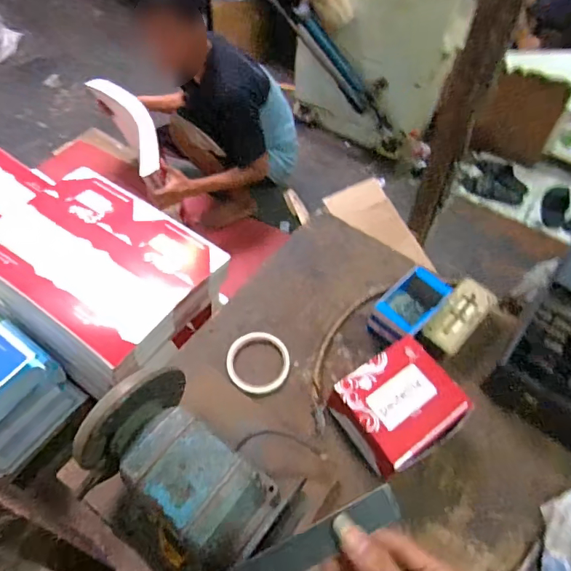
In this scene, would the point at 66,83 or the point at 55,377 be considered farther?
the point at 66,83

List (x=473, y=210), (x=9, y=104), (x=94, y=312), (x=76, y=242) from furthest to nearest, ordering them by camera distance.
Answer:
(x=9, y=104), (x=473, y=210), (x=76, y=242), (x=94, y=312)

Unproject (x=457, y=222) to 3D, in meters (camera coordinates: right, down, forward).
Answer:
(0.762, -0.284, 2.068)

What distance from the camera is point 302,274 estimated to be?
2.598 feet

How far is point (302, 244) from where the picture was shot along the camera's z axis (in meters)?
0.82

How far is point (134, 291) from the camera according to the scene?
1125 millimetres

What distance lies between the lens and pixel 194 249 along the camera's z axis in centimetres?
123.9

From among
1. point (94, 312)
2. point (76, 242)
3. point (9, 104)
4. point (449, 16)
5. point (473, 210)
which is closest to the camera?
point (94, 312)

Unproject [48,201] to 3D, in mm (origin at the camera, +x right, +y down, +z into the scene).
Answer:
(-651, -233, 1272)

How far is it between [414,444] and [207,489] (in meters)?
0.27

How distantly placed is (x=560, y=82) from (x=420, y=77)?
2.154 ft

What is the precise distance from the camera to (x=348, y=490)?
0.61 m

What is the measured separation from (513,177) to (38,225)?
206.3 cm

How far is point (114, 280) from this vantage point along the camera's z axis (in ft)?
3.74

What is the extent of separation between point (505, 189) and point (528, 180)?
0.563 ft

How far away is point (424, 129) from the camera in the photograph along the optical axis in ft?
6.66

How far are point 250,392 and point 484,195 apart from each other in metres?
1.95

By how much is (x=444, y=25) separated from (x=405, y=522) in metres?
1.74

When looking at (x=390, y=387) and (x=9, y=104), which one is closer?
(x=390, y=387)

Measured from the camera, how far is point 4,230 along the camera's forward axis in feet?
4.01

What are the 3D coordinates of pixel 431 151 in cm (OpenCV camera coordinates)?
(65.5, -60.3, 207.2)

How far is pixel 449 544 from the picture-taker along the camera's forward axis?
0.60 m

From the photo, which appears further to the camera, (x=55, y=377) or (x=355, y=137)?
(x=355, y=137)
